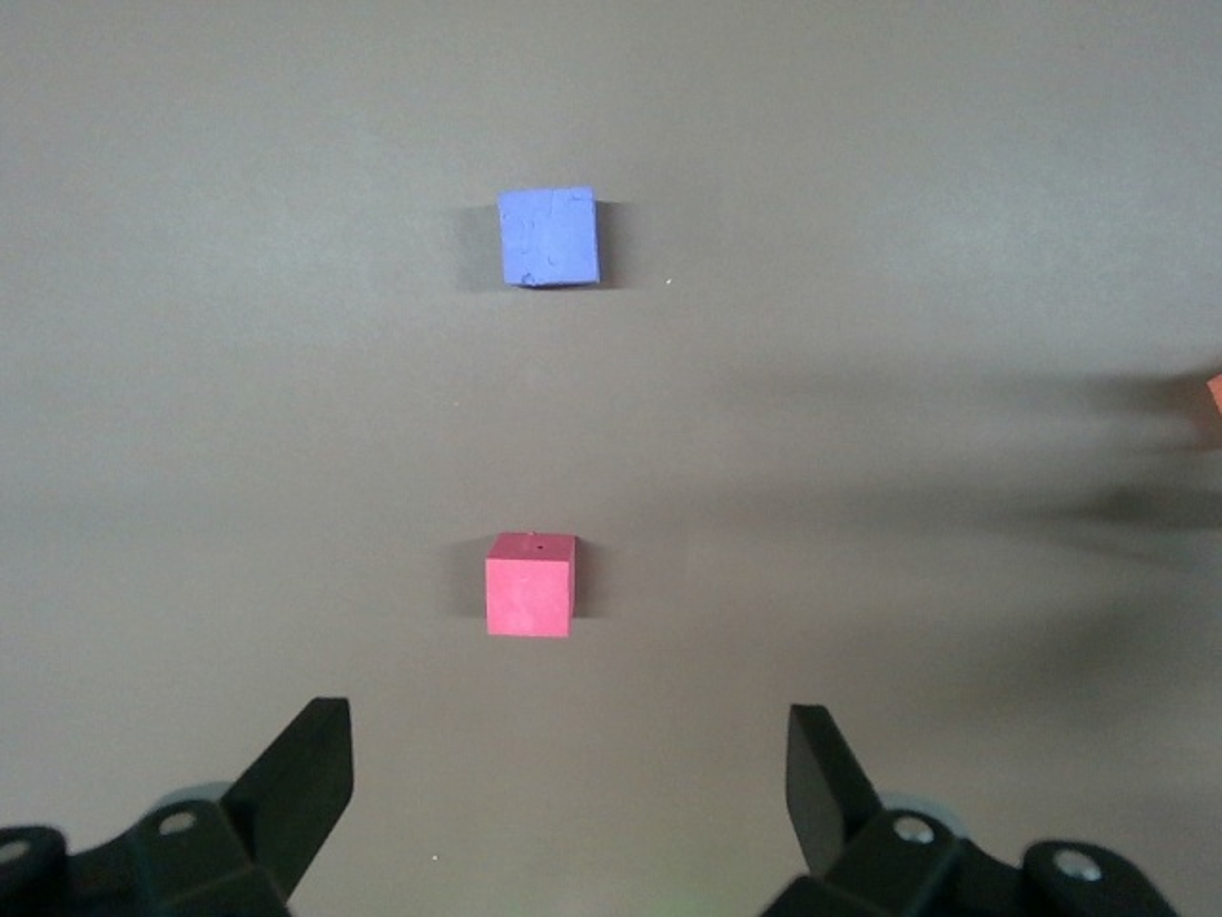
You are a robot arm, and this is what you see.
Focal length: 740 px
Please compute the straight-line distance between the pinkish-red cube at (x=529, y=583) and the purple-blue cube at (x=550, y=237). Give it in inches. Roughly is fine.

9 in

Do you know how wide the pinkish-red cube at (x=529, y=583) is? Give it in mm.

66 mm

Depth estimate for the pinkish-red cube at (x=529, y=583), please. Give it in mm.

532 mm

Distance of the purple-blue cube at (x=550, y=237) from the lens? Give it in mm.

481 mm

